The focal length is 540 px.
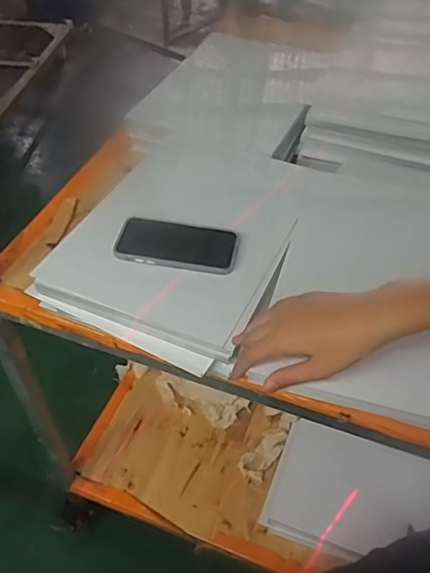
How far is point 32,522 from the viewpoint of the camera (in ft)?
3.959

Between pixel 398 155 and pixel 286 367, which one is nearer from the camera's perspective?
pixel 286 367

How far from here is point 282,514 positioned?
1030 mm

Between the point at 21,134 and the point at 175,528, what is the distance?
1.875m

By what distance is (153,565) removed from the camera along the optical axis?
1.138m

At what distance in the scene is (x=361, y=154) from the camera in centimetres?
83.9

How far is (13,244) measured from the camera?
0.771 metres

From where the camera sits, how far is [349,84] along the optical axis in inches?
30.53

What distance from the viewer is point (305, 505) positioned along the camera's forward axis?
40.84 inches

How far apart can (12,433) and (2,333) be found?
652mm

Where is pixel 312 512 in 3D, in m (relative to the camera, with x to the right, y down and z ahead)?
(0.190, 0.441, 1.030)

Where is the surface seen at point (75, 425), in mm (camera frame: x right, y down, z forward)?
(-335, 333, 1271)

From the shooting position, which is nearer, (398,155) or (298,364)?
(298,364)

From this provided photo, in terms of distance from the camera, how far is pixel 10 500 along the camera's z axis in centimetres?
126.1

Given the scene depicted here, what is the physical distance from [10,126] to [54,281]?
6.546ft

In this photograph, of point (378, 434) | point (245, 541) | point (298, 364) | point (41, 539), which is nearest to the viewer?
point (298, 364)

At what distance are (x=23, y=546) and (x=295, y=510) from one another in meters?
0.622

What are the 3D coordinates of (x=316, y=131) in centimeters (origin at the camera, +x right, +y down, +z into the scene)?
(15.9, -24.1, 86.2)

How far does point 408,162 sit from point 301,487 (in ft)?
2.100

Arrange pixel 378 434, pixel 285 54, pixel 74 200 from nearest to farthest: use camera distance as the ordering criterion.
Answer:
pixel 378 434 → pixel 74 200 → pixel 285 54

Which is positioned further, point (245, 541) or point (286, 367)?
point (245, 541)

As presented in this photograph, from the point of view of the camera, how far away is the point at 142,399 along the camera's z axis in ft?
4.302

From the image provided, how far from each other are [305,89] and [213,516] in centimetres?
84.2
